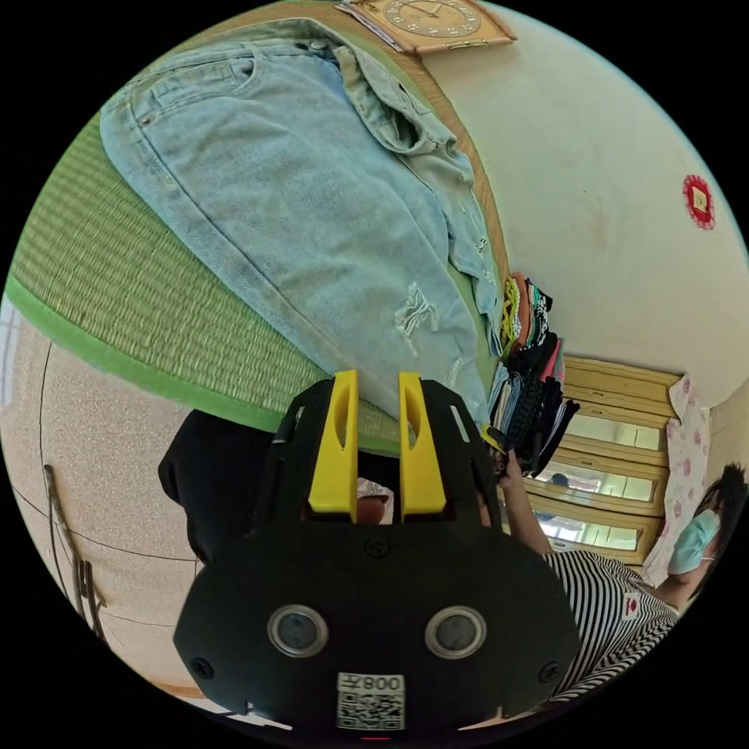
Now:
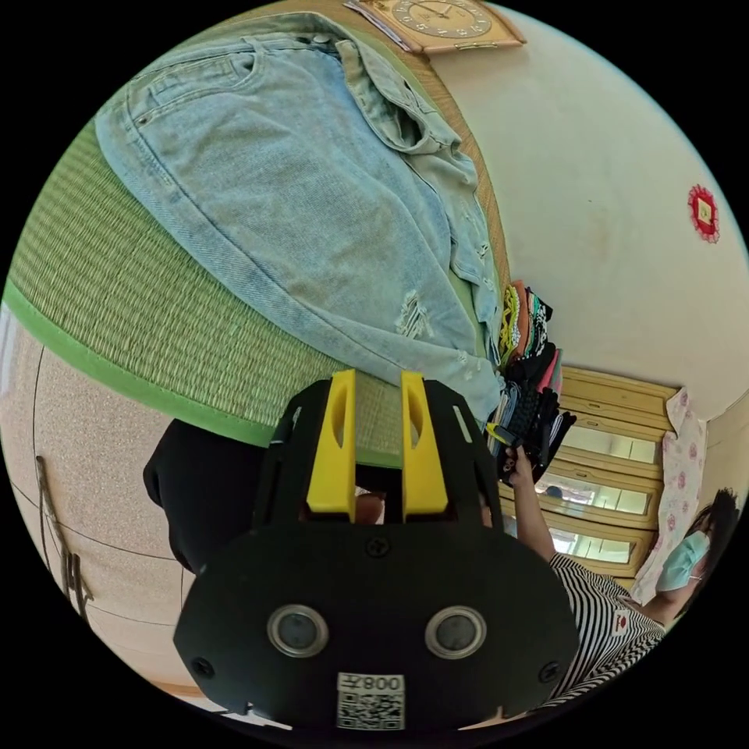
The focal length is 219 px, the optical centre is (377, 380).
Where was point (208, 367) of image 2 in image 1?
[228, 359]
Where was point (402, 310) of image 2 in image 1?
[403, 304]
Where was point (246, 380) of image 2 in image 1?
[265, 371]
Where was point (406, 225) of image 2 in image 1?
[407, 222]
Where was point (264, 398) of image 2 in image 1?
[281, 388]
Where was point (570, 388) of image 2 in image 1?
[573, 377]
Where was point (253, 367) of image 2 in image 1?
[271, 359]
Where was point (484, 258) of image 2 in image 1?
[482, 252]
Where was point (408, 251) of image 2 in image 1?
[409, 247]
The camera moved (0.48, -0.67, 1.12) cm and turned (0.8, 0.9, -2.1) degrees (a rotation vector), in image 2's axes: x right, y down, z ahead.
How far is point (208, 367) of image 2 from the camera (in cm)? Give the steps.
In image 1: (228, 359)
Lens distortion: too large to triangulate
Depth by eye ≈ 10.6 cm
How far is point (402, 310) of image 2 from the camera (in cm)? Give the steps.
In image 1: (403, 304)
Lens distortion: small
With the camera's turn undone = (403, 304) rotated by (-0.8, -0.9, 2.1) degrees = (402, 308)
Parallax in y = 308 − 310 = -2 px, too small to triangulate
Depth by eye ≈ 22.7 cm
